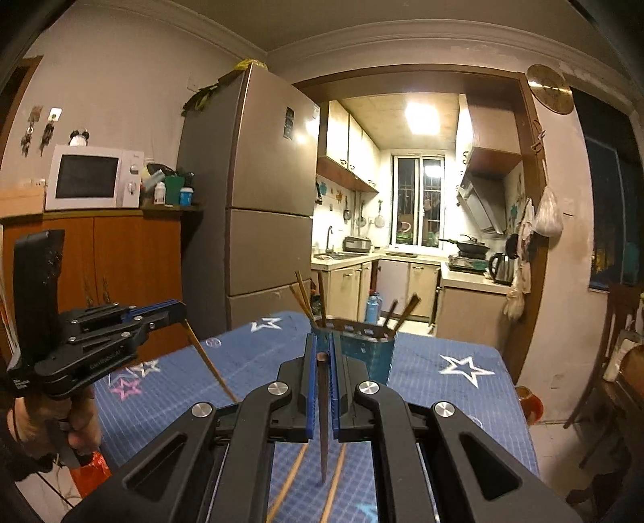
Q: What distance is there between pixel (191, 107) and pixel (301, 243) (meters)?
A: Approximately 1.048 meters.
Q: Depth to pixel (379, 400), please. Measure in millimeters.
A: I'd estimate 72 millimeters.
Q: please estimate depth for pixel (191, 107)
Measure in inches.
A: I'd estimate 41.0 inches.
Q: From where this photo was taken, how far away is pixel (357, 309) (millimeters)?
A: Maybe 2479 millimeters.
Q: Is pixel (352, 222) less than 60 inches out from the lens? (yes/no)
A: no
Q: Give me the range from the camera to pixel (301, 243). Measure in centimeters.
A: 127.6 centimeters from the camera.
